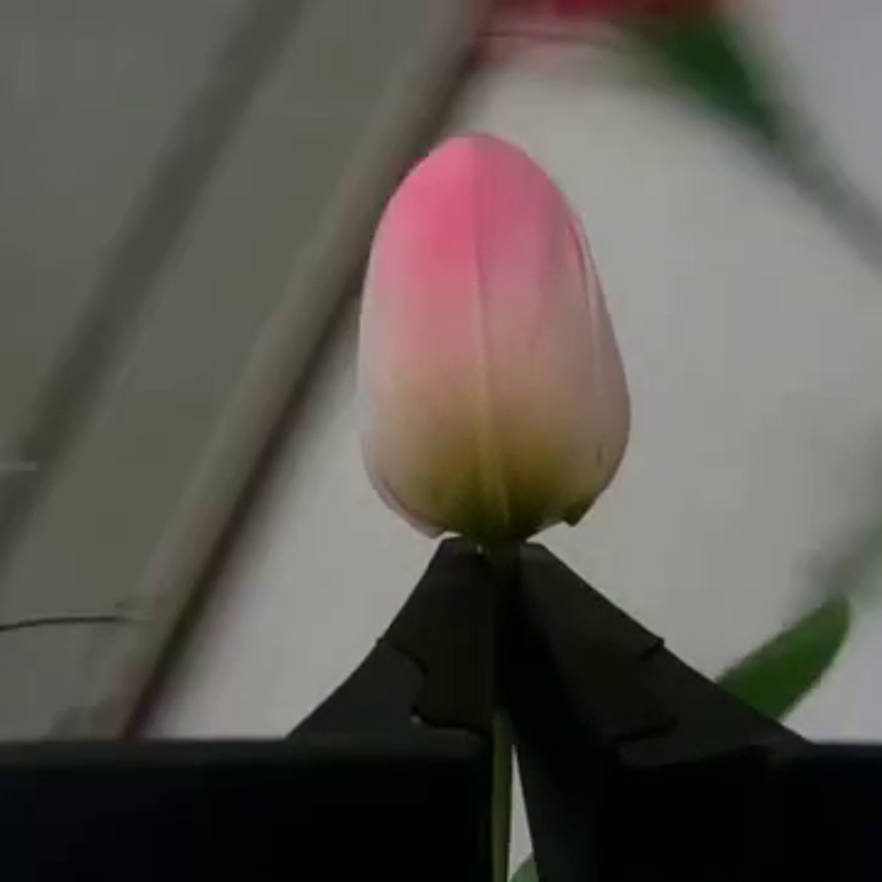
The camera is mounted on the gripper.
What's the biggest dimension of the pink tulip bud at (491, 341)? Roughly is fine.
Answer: Approx. 5cm.
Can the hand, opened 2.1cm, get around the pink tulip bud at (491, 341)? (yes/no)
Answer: No.
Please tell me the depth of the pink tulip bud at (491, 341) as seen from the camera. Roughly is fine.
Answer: Approx. 10cm.
